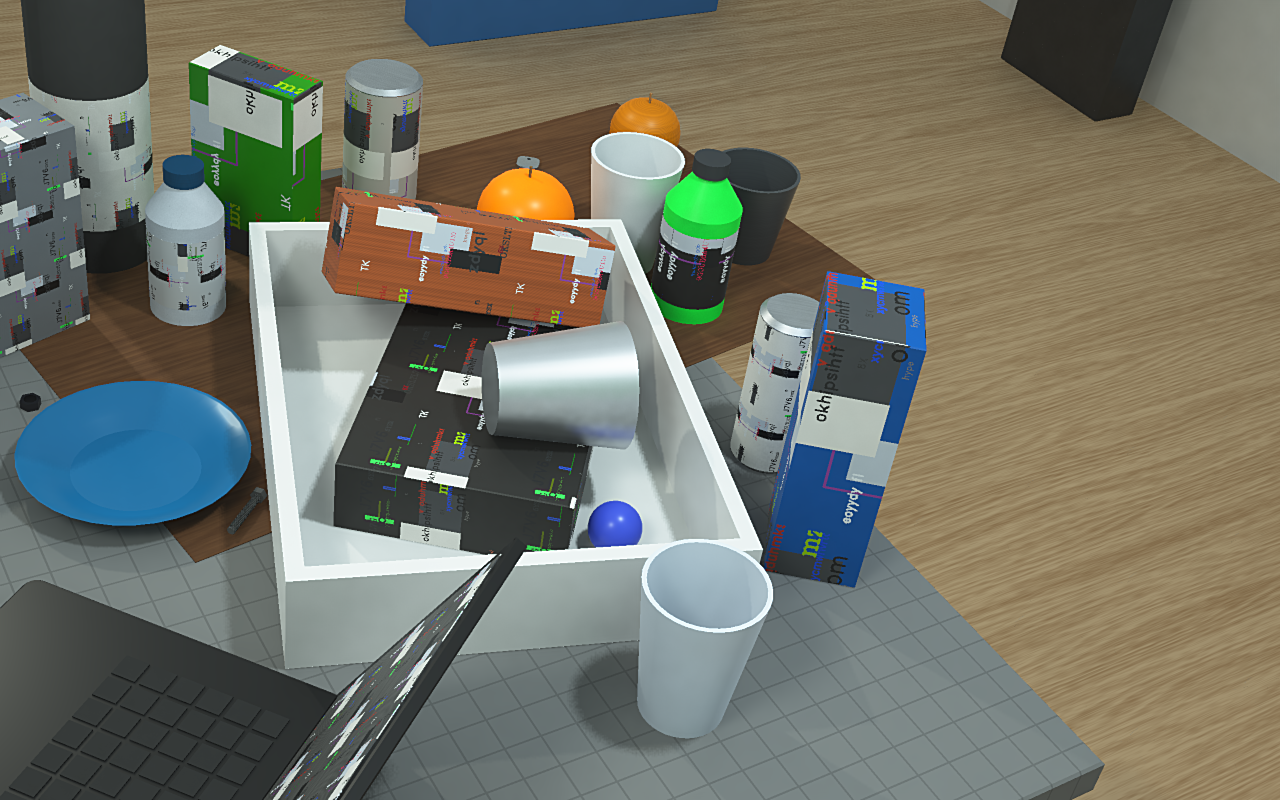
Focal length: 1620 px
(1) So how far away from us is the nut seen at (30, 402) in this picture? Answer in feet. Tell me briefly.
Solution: 3.8 feet from the camera.
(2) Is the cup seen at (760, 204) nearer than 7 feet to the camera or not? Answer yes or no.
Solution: Yes
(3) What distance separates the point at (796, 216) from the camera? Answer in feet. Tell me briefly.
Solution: About 11.1 feet from the camera.
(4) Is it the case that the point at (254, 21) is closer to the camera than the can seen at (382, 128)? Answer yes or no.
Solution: No
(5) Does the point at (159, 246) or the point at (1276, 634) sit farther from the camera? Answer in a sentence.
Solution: The point at (1276, 634), it's more distant.
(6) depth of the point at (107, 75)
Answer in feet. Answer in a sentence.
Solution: It's 4.0 feet away.
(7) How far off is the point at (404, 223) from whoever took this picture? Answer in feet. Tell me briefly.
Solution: Looks like 3.8 feet.
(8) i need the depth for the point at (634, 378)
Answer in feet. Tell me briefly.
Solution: Looks like 3.6 feet.
